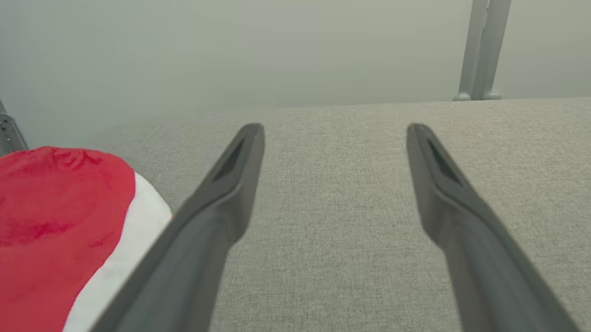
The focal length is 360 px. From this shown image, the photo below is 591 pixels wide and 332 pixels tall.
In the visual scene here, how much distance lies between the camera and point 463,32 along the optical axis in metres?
0.644

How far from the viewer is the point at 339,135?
1.202ft

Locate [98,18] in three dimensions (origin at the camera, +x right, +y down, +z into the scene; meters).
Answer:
(-0.363, -0.271, 0.644)

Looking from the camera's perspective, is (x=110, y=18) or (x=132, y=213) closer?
(x=132, y=213)

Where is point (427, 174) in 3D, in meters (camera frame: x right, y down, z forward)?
(0.031, 0.002, 0.085)

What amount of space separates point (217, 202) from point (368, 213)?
20.8 centimetres

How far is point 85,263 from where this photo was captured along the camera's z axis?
8.83 inches

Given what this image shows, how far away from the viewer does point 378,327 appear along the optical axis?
20.6 cm

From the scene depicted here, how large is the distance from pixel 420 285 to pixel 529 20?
65.1cm

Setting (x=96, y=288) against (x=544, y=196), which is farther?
(x=544, y=196)

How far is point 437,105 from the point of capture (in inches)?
16.52

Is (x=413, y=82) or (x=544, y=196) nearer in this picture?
(x=544, y=196)

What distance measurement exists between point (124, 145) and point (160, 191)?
0.375 feet

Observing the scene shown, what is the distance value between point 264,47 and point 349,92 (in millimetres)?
193

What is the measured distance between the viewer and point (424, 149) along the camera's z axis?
91 mm

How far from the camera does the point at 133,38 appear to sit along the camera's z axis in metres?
0.667

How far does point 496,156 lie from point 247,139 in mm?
293

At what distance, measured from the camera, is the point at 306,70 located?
69.7 centimetres

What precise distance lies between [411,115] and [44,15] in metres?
0.677

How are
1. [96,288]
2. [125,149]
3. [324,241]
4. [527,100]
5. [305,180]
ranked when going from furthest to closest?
1. [527,100]
2. [125,149]
3. [305,180]
4. [324,241]
5. [96,288]

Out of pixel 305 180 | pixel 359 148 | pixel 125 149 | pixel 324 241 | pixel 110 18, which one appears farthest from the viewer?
pixel 110 18

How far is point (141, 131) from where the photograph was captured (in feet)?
1.388

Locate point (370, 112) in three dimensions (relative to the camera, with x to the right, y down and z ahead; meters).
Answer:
(0.088, -0.063, 0.416)
